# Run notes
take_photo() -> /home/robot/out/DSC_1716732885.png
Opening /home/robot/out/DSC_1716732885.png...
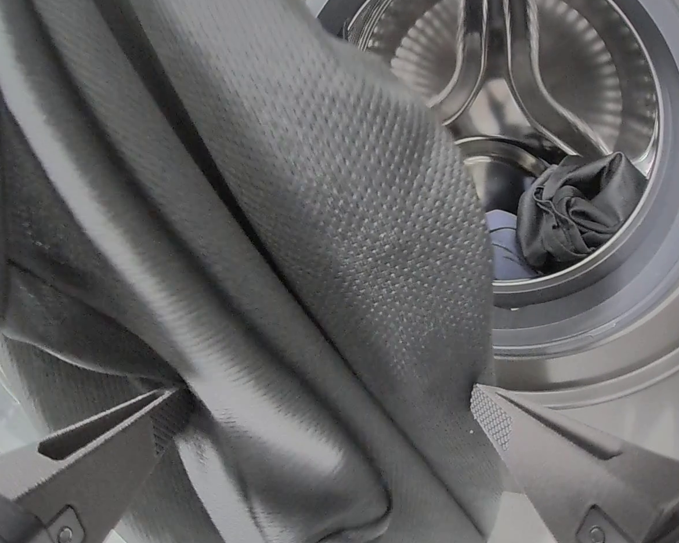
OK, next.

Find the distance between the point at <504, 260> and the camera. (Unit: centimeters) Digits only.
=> 31.0
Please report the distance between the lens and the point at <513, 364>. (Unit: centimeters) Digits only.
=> 23.9
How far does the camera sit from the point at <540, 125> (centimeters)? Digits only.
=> 34.2
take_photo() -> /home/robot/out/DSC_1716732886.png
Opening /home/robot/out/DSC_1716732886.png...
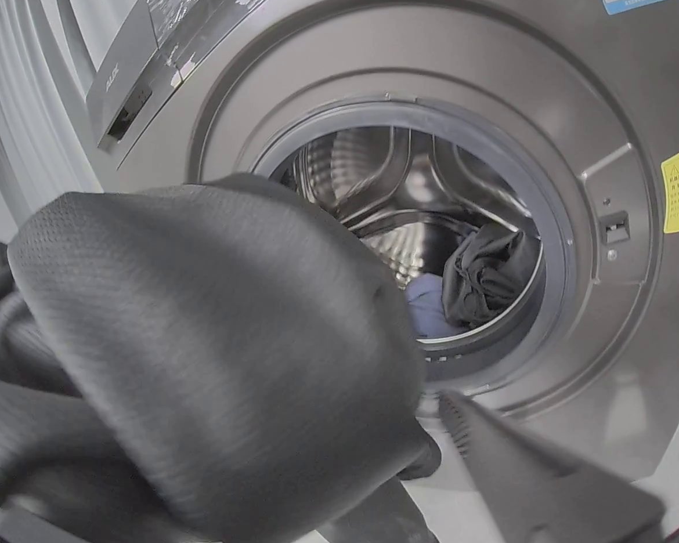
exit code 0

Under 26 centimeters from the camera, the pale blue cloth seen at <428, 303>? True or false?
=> False.
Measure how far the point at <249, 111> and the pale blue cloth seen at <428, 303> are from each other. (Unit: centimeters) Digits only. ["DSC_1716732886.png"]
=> 34.3
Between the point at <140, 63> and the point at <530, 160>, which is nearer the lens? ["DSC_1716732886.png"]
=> point at <530, 160>
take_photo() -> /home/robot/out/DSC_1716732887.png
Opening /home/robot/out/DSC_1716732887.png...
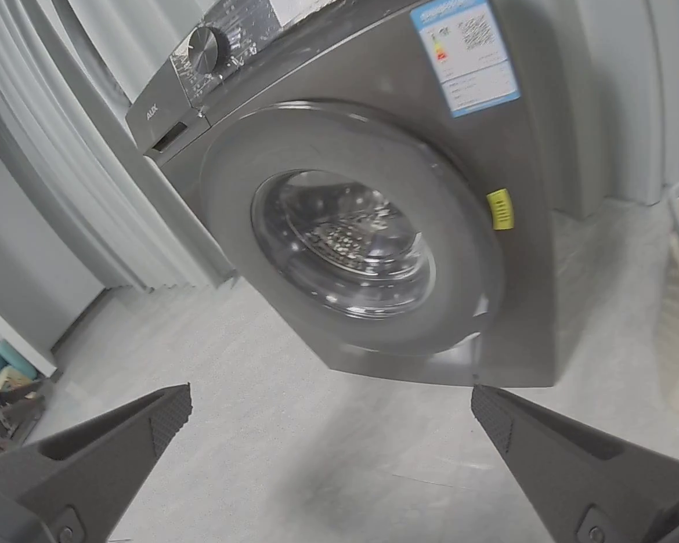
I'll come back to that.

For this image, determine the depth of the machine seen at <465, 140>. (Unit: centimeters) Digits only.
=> 27.9
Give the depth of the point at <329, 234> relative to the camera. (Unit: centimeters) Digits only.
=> 53.9
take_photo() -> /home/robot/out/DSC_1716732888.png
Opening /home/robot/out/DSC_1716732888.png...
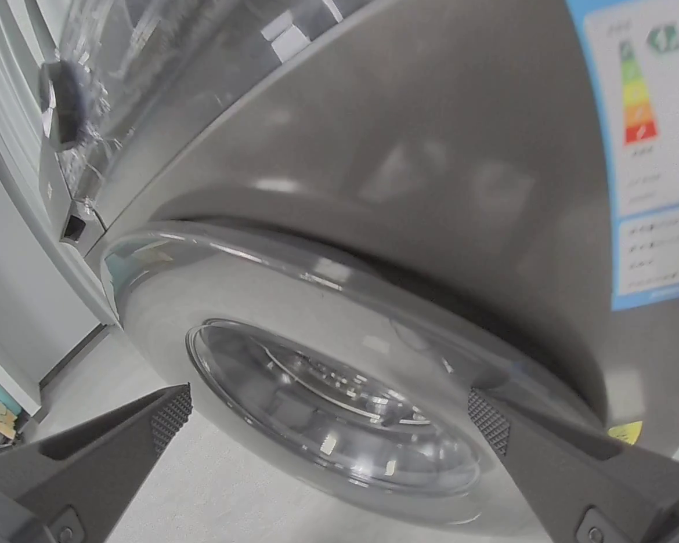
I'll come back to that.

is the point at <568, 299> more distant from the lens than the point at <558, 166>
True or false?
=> True.
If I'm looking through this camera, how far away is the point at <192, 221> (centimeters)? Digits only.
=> 12.6
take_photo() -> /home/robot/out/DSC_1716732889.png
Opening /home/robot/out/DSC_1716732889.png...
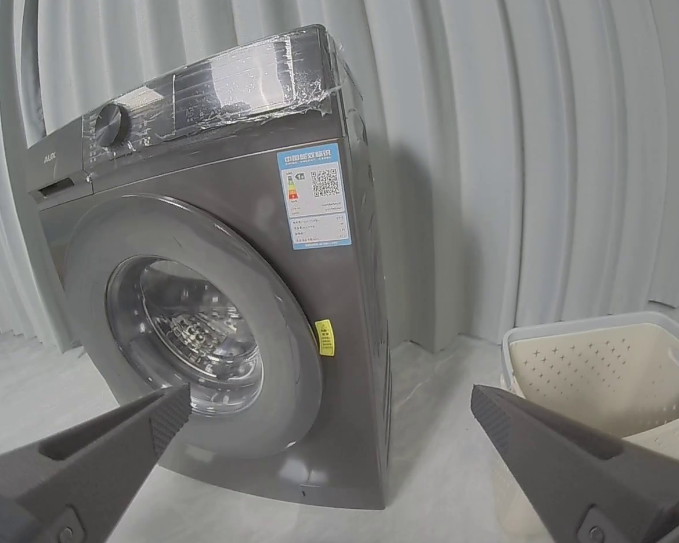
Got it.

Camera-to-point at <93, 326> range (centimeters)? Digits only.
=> 44.1
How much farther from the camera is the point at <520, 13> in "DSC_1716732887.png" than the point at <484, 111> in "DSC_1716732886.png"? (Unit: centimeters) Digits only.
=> 34.0
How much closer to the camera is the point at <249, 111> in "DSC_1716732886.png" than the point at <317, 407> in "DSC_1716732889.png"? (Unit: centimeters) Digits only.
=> 20.8
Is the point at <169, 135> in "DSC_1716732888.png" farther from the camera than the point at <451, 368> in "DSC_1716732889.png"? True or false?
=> False.
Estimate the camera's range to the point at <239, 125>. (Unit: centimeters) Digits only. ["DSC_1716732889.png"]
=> 28.5
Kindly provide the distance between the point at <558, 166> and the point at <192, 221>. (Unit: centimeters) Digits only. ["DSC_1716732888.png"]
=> 13.7
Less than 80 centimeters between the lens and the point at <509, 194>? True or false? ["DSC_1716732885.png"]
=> True.
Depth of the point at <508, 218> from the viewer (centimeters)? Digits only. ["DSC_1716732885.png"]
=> 33.2
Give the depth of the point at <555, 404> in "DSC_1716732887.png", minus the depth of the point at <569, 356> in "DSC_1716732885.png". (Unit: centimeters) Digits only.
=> 32.5
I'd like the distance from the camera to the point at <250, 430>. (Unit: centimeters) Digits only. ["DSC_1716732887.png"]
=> 86.2
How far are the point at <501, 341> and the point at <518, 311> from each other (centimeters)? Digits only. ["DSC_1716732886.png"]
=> 3.8
